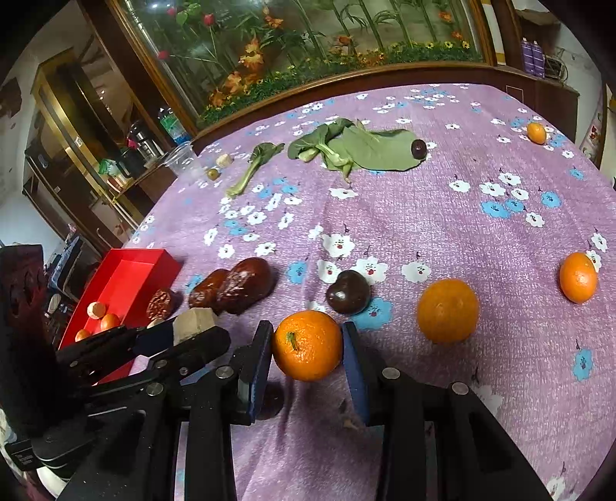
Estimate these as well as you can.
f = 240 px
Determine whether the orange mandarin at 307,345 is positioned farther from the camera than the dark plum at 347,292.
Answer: no
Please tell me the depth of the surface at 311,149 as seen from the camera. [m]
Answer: The camera is 0.309 meters from the surface at 311,149.
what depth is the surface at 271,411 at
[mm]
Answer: Roughly 125 millimeters.
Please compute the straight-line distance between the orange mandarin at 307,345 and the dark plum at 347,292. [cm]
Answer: I get 5.0 centimeters.
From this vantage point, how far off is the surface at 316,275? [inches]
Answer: It's about 7.0 inches away.
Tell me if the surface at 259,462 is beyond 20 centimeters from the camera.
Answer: no
